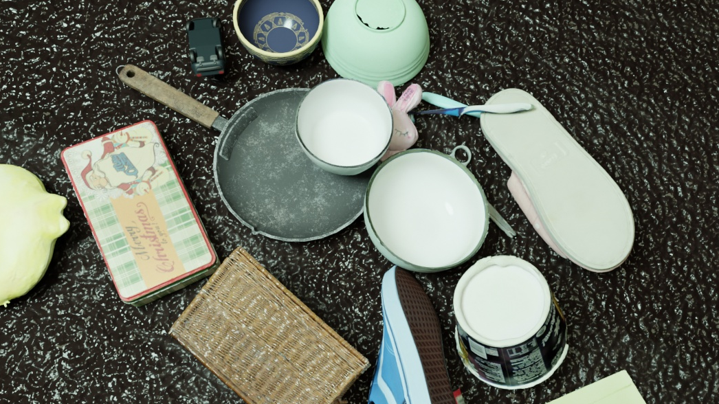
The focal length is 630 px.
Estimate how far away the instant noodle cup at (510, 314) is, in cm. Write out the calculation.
Edges: (510, 256), (510, 389)
True size ≈ 15.1 cm
Apparent size = 389 - 256 = 133 px
Distance from the camera = focal length · true size / apparent size = 630 · 15.1 / 133 = 71.5 cm
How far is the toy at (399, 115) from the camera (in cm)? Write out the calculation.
Edges: (380, 81), (385, 160)
True size ≈ 10.2 cm
Apparent size = √((385 - 380)² + (160 - 81)²) = 79 px
Distance from the camera = focal length · true size / apparent size = 630 · 10.2 / 79 = 81.3 cm
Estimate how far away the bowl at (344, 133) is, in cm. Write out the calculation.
Edges: (295, 126), (393, 127)
True size ≈ 11.7 cm
Apparent size = √((393 - 295)² + (127 - 126)²) = 98 px
Distance from the camera = focal length · true size / apparent size = 630 · 11.7 / 98 = 75.2 cm
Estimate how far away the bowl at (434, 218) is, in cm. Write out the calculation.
Edges: (363, 212), (487, 212)
True size ≈ 15.1 cm
Apparent size = 487 - 363 = 124 px
Distance from the camera = focal length · true size / apparent size = 630 · 15.1 / 124 = 76.7 cm
